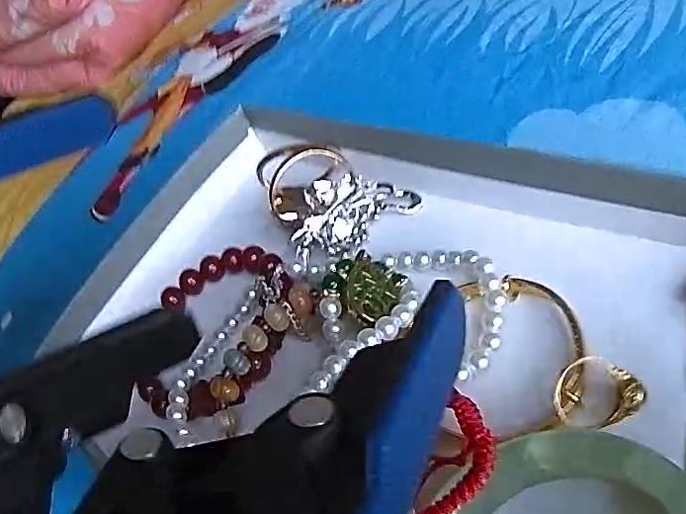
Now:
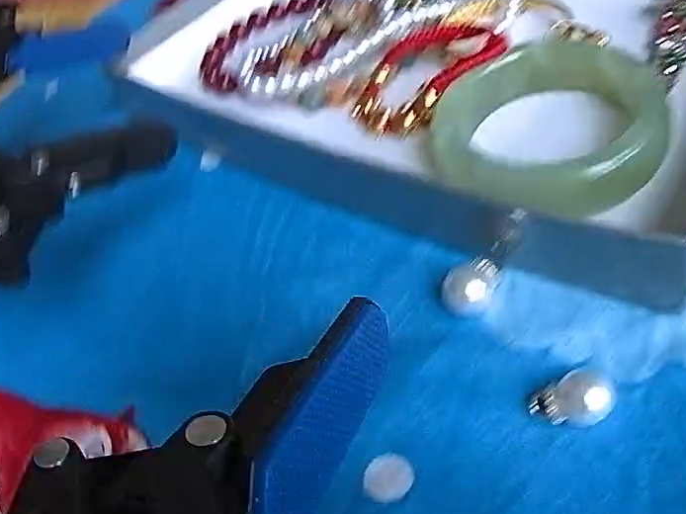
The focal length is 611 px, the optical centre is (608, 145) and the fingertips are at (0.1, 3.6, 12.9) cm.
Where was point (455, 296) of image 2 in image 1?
out of view
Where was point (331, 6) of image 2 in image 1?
[269, 284]
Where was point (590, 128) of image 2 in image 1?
out of view
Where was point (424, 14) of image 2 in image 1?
[381, 333]
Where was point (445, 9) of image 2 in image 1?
[407, 319]
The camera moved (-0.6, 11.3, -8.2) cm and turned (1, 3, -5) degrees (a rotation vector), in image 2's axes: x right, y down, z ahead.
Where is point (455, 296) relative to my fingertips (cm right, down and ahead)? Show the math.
In image 1: out of view, so can't triangulate
Estimated depth ≈ 15.6 cm
Right of the camera ≈ -4.1 cm
Down from the camera ≈ 4.0 cm
Offset = (right, down, depth) − fingertips = (-4.1, 4.0, 15.6) − (0.1, 3.6, 12.9) = (-4.2, 0.4, 2.7) cm
Between the fingers? no
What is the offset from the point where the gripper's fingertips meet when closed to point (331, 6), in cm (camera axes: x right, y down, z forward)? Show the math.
In image 1: (269, 284)
Lens distortion: too large to triangulate
Estimated depth ≈ 27.1 cm
Right of the camera ≈ -13.5 cm
Down from the camera ≈ -6.8 cm
Offset = (right, down, depth) − fingertips = (-13.5, -6.8, 27.1) − (0.1, 3.6, 12.9) = (-13.6, -10.4, 14.2) cm
Between the fingers? no
